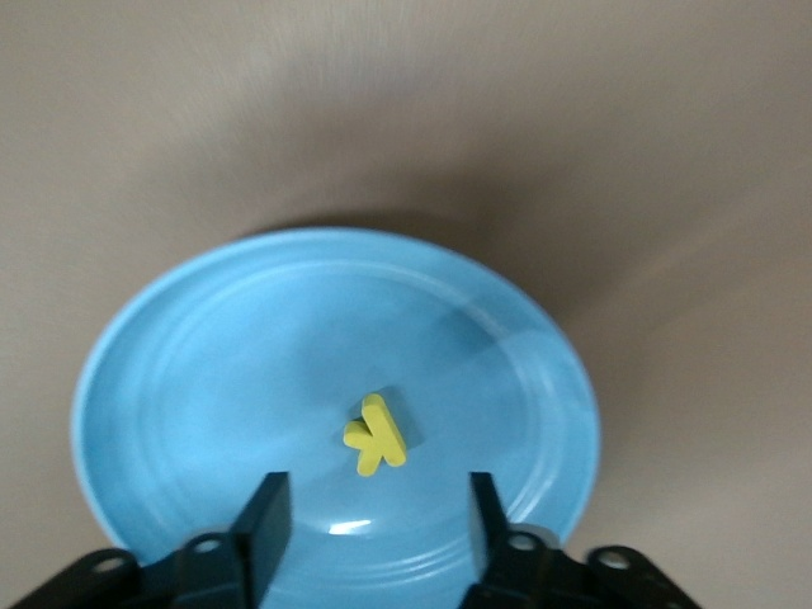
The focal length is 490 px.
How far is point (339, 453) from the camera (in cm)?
20.5
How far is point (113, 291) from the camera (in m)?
0.181
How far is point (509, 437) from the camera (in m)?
0.204
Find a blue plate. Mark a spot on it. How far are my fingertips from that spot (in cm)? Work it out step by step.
Where the fingertips would meet: pixel (379, 496), depth: about 16.4 cm
Blue plate: pixel (229, 368), depth: about 18.7 cm
Forward = object depth - fingertip depth = 18.7 - 16.4 = 2.3 cm
Right of the fingertips: about -5.9 cm
Down from the fingertips: about -4.0 cm
Straight-line distance = sqrt(forward^2 + right^2 + down^2) = sqrt(2.3^2 + (-5.9)^2 + (-4.0)^2) = 7.5 cm
